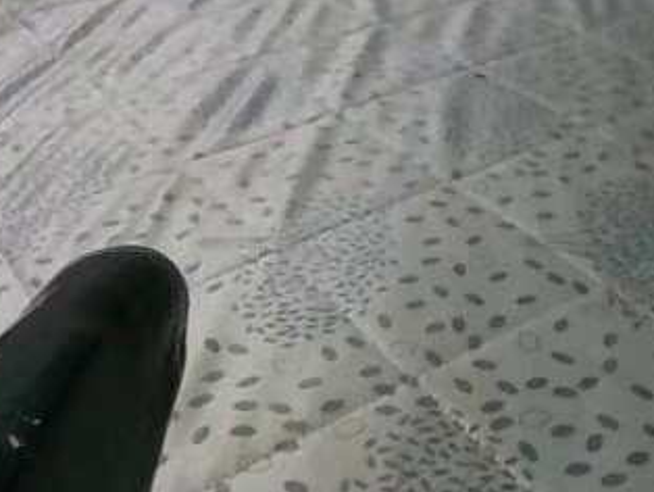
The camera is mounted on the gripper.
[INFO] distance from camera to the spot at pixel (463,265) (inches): 14.9
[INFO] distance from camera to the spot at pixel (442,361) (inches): 13.0
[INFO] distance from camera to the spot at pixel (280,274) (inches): 15.2
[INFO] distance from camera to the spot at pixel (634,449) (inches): 11.3
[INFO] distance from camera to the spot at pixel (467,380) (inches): 12.6
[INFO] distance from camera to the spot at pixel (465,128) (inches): 18.9
